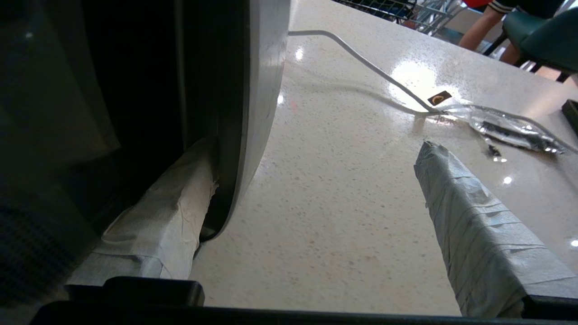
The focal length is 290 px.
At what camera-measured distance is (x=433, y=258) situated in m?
0.280

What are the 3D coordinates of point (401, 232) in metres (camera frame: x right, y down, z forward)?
(0.111, 0.069, 0.289)

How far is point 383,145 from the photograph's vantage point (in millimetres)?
357

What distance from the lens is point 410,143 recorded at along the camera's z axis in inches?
14.58

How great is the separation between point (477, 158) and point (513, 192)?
0.193ft

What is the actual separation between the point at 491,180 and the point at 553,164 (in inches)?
5.56

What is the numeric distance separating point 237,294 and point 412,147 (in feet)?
0.902

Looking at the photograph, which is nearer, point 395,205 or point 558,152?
point 395,205

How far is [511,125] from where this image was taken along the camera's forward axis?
442mm

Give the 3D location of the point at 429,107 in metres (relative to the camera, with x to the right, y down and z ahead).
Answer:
(0.200, -0.080, 0.414)

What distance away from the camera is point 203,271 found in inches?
8.30

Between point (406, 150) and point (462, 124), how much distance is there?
0.132 metres

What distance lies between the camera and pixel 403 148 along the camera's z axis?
0.362 metres

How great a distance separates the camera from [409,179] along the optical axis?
333 mm

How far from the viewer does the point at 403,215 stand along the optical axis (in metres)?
0.301

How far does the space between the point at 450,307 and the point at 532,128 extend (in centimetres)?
36.3

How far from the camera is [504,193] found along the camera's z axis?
14.20 inches

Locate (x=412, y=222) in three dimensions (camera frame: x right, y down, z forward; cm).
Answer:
(12.7, 6.1, 29.9)

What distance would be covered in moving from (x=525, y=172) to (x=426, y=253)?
23.6 cm
